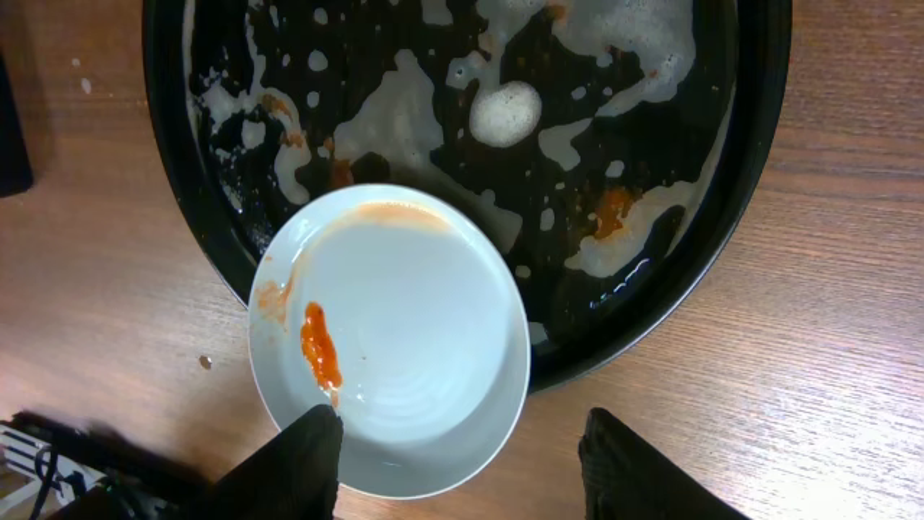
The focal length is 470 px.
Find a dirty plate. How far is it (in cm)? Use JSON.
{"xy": [390, 338], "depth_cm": 29.4}
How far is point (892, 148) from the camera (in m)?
0.200
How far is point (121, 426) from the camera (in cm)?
45.8
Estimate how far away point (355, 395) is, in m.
0.305
